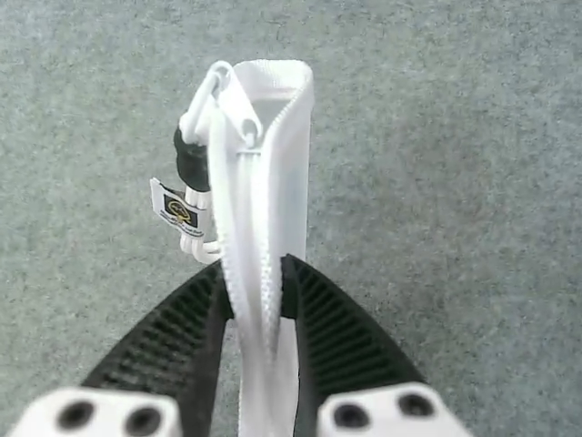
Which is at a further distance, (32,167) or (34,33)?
(34,33)

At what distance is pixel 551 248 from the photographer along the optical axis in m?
0.28

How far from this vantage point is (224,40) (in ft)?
1.22

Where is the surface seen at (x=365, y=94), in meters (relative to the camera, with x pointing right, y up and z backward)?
(0.064, 0.097, -0.336)

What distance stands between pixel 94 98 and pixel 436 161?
30.0cm

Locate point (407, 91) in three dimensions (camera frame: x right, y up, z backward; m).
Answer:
(0.097, 0.098, -0.331)

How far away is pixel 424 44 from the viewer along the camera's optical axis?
0.34 m

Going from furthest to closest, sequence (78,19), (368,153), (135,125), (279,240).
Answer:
(78,19) > (135,125) > (368,153) > (279,240)

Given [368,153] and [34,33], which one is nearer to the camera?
[368,153]

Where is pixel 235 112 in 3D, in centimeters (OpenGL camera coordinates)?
(-1.7, 3.3, -13.6)

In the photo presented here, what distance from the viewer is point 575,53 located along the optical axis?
320mm

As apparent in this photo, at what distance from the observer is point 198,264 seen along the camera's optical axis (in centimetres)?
31.6

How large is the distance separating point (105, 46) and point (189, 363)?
15.13 inches

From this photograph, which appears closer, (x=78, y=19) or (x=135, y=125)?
(x=135, y=125)

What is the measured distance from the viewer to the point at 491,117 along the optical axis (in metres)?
0.32

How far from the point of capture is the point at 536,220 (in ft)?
0.95

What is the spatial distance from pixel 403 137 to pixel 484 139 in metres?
0.06

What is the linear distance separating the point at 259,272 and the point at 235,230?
0.02 metres

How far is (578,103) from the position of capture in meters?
0.31

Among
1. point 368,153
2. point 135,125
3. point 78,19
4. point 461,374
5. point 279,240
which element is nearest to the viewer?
point 279,240

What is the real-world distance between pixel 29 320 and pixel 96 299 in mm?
57

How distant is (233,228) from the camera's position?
0.12 m

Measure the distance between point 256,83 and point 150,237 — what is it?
211mm
